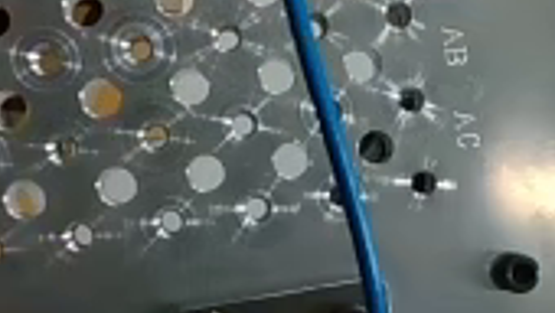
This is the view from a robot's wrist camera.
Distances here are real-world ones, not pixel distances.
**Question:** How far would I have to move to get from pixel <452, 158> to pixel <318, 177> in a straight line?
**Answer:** 3.2 centimeters

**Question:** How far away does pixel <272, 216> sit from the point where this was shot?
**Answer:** 23.1 centimeters

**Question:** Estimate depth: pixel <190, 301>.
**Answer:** 23.0 centimeters

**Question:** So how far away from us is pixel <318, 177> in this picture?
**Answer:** 23.1 centimeters

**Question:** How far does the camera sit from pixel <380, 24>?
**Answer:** 23.2 centimeters

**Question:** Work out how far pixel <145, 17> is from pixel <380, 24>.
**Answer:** 5.3 centimeters

